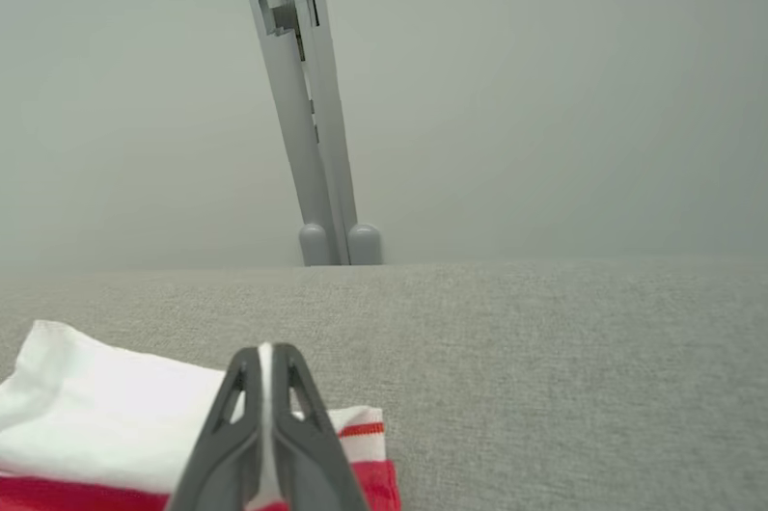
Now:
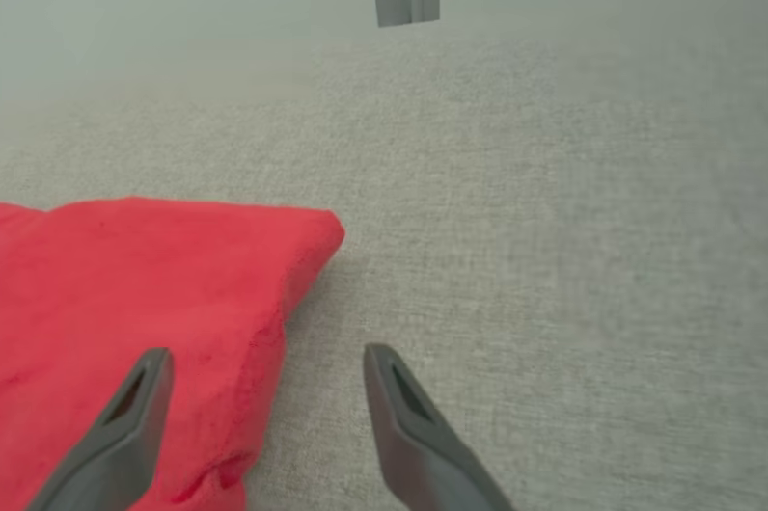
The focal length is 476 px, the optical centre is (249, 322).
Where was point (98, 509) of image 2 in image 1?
on the gripper
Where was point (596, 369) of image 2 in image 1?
out of view
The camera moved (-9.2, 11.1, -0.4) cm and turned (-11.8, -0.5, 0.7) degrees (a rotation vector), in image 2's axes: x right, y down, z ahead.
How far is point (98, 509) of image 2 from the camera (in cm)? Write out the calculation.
In image 1: it moves with the camera, so can't triangulate
Estimated depth ~ 7.1 cm
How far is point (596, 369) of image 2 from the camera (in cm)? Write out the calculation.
In image 1: out of view, so can't triangulate
Estimated depth ~ 13.1 cm
